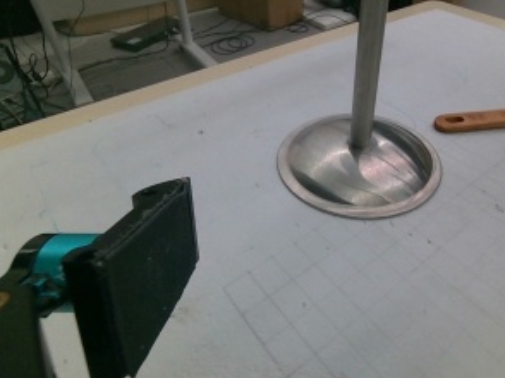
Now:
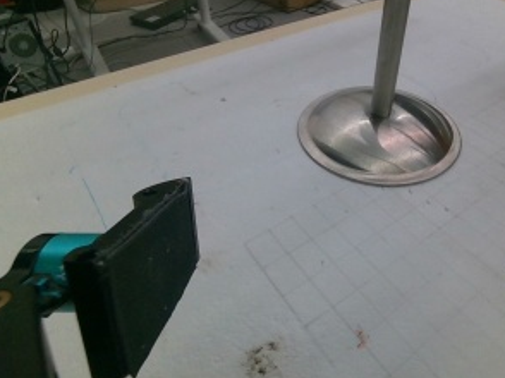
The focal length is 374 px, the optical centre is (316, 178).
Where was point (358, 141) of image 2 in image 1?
[339, 172]
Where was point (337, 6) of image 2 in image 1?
[318, 23]
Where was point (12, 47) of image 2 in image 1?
out of view
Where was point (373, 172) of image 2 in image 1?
[354, 205]
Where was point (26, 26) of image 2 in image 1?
[2, 52]
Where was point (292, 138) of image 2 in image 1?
[272, 171]
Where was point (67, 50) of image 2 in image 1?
[47, 75]
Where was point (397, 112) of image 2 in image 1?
[377, 139]
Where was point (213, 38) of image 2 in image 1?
[196, 59]
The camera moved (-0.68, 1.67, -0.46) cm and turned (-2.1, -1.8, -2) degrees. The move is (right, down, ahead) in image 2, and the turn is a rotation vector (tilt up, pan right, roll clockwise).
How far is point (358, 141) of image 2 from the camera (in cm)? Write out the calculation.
Same point in image 1: (339, 172)
Lens distortion: small
Corrected for the turn = (339, 172) rotated by (2.1, 1.8, 2) degrees = (351, 159)
Disparity in y = 159 - 141 = 18 px
Pixels from centre = 159 - 178 = -19 px
Depth = (focal length * move down - pixels from centre * move ahead) / disparity = (374 * 1.67 - (-19) * (-0.46)) / 18 = (624.58 - 8.74) / 18 = 615.84 / 18 = 34.2 cm
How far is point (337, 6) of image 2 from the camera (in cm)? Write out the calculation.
Same point in image 1: (318, 23)
Lens distortion: small
Corrected for the turn = (318, 23) rotated by (2.1, 1.8, 2) degrees = (336, 7)
Disparity in x = 336 - 337 = -1 px, too small to triangulate
Depth by eye: about 224.7 cm
